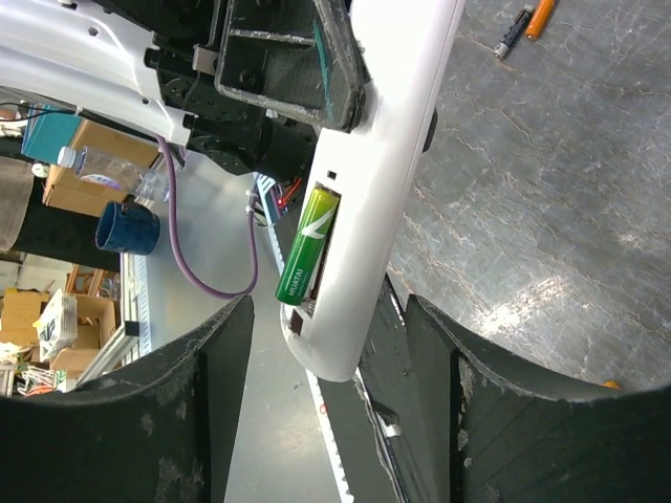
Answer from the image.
The orange battery near 541,20 is positioned to the gripper's right.
The forward distance from the fingertips along the approach axis to the green battery near 322,204 is 2.1 cm.
The camera is separated from the orange battery near 541,20 by 31.8 cm.
